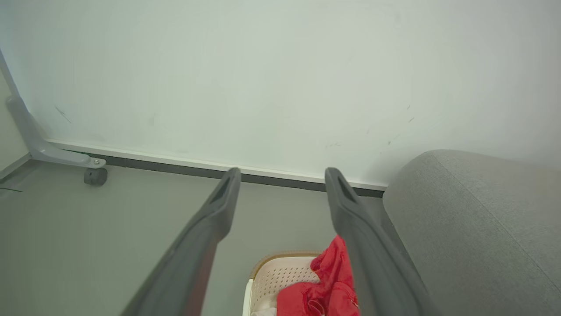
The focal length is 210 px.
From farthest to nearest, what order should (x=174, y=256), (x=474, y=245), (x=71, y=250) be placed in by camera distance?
(x=71, y=250) → (x=474, y=245) → (x=174, y=256)

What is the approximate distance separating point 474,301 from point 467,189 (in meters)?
0.227

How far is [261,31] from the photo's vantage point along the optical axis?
20.06 inches

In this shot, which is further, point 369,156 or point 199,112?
point 369,156

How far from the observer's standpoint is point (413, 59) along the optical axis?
0.561 m

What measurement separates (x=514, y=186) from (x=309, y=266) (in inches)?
19.60

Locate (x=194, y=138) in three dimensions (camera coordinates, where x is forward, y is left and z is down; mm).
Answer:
(668, 277, -93)

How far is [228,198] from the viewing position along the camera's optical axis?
0.097 m

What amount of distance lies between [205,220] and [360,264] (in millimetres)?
59

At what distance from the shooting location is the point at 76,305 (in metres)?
0.403

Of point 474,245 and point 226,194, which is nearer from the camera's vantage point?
point 226,194

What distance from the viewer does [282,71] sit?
567mm

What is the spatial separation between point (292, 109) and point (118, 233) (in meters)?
0.585

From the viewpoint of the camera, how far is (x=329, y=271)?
46.2 cm

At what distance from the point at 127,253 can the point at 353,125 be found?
0.722 metres

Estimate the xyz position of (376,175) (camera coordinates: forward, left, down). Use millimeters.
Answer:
(799, -358, 29)

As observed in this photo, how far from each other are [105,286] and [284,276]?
1.306 feet

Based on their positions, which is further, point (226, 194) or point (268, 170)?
point (268, 170)

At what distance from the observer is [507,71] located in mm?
588

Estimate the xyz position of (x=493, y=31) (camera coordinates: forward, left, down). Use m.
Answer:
(0.522, -0.565, -0.365)

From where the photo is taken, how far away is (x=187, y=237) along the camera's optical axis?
76 millimetres

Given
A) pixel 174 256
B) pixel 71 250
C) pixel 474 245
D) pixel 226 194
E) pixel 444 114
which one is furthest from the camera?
pixel 444 114

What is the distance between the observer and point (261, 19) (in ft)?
1.624
